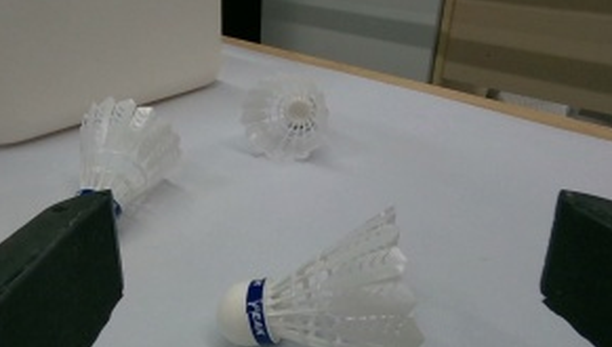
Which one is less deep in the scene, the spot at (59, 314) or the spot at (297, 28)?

the spot at (59, 314)

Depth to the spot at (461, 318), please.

0.203 metres

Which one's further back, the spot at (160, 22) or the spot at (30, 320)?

the spot at (160, 22)

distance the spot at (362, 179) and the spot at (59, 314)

0.252 metres

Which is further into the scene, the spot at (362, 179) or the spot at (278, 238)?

the spot at (362, 179)

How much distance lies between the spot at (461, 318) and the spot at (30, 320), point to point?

0.181 metres

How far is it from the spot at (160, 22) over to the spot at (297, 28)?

1.402 metres

